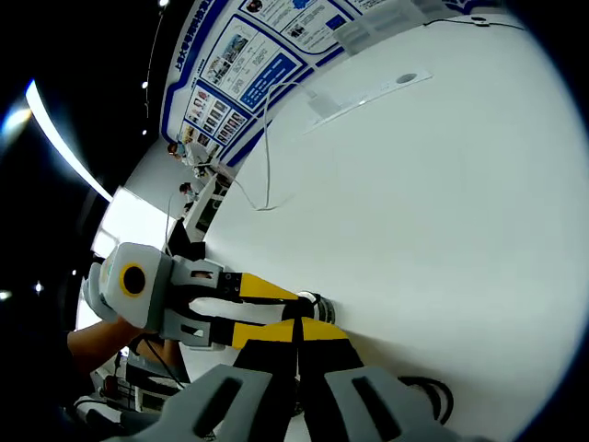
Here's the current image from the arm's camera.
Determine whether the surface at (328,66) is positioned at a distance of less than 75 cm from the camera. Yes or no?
no

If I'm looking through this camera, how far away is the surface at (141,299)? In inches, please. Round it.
Around 5 in.

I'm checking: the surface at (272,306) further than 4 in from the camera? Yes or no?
yes

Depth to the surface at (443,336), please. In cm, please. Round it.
Approximately 7 cm.

